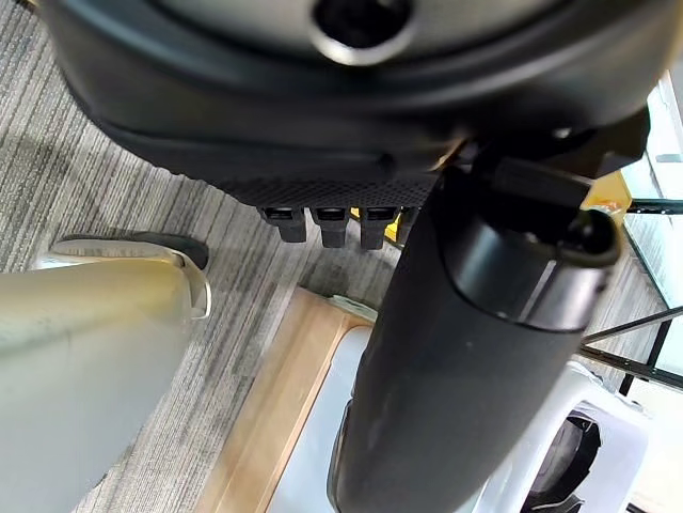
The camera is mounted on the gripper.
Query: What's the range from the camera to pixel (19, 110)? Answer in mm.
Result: 403 millimetres
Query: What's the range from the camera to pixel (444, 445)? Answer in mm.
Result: 91 millimetres
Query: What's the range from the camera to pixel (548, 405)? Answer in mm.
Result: 258 millimetres
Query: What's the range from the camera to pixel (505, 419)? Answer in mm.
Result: 85 millimetres
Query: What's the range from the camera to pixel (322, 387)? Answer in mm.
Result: 494 millimetres
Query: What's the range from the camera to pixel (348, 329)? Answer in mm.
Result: 511 millimetres
